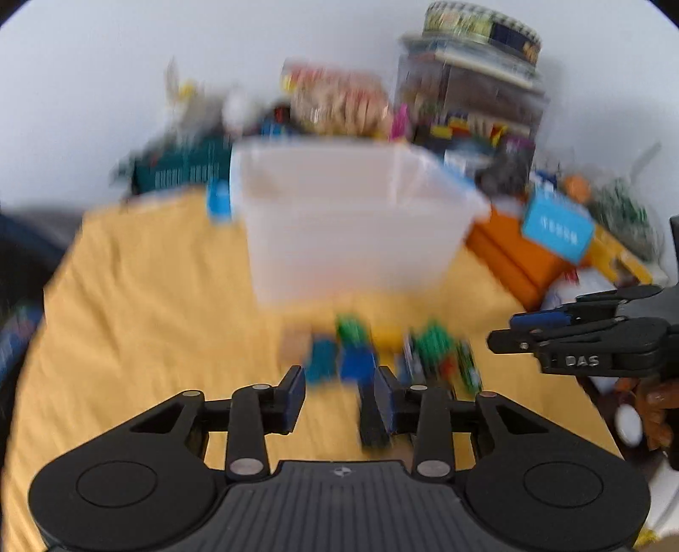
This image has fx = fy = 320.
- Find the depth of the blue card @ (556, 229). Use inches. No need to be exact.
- 13 in
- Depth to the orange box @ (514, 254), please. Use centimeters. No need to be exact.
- 40 cm
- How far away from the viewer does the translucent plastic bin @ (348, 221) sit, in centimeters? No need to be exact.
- 27 cm
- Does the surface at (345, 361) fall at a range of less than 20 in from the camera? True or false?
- True
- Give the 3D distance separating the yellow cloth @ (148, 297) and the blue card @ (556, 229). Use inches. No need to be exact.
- 20 in
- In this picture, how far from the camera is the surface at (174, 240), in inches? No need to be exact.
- 15 in
